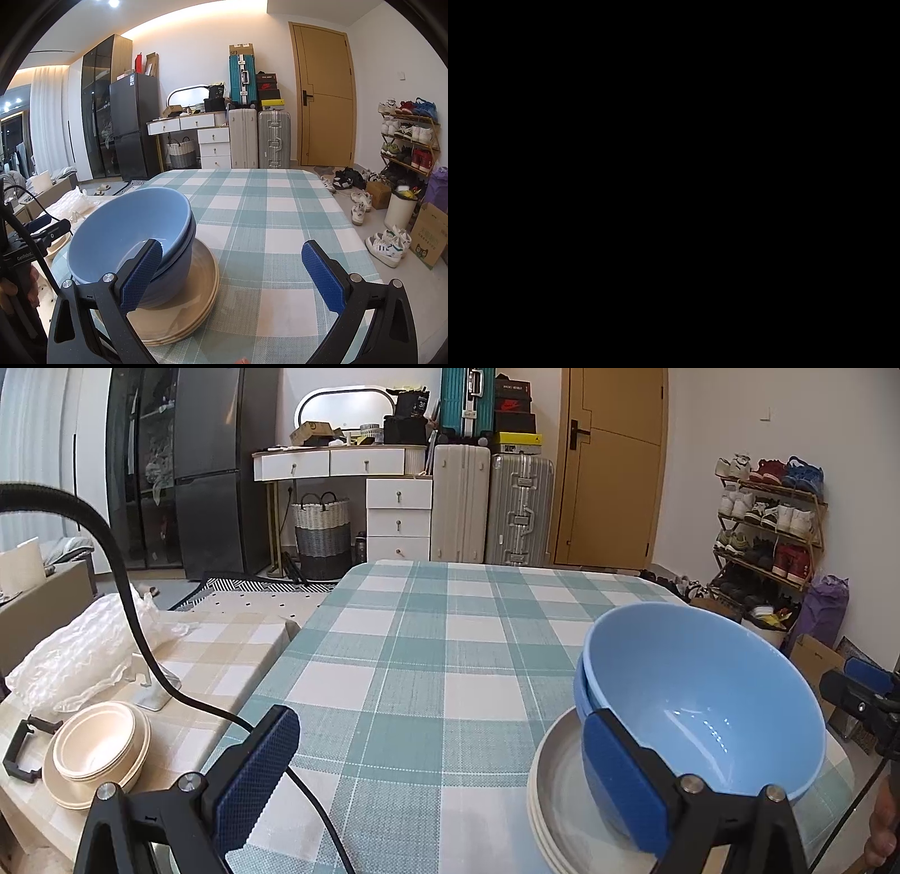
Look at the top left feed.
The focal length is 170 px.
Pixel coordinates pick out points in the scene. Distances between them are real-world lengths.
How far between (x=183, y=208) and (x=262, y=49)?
7.962ft

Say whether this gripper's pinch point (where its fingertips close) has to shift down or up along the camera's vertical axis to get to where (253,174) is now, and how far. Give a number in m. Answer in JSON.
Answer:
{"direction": "up", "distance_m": 0.117}

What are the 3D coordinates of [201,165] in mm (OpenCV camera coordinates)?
(-409, -382, 2233)

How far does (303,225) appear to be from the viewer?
0.376 m

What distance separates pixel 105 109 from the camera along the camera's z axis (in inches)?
73.40

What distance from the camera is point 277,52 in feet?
5.350

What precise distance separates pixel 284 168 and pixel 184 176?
58.57 inches

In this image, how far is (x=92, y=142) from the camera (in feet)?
6.919

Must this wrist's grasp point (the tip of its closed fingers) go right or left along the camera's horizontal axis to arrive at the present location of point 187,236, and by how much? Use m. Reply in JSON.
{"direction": "left", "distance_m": 0.046}

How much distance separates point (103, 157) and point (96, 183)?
530 millimetres

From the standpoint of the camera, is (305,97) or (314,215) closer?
(314,215)

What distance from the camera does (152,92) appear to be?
1888 millimetres

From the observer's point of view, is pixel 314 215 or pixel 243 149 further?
pixel 243 149

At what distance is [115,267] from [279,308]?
0.814ft

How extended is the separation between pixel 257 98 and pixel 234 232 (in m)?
1.838

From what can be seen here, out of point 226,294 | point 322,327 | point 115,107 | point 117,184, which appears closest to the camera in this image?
point 322,327

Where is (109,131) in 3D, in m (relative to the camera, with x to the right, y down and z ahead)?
(-1.914, -0.980, 2.025)

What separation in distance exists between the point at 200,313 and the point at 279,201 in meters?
0.387

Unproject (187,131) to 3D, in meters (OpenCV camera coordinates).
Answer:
(-0.592, -0.824, 2.125)

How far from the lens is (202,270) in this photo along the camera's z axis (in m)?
0.232

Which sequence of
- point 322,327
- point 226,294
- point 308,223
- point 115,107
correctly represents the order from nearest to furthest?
point 322,327
point 226,294
point 308,223
point 115,107

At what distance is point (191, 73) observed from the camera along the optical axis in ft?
6.123

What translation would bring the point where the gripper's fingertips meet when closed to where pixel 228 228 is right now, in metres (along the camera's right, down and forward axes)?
(-0.010, 0.042, 0.261)

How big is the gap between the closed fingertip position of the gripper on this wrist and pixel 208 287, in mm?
122

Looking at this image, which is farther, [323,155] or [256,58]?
[323,155]

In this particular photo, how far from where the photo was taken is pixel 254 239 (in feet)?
1.141

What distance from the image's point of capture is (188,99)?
6.560 ft
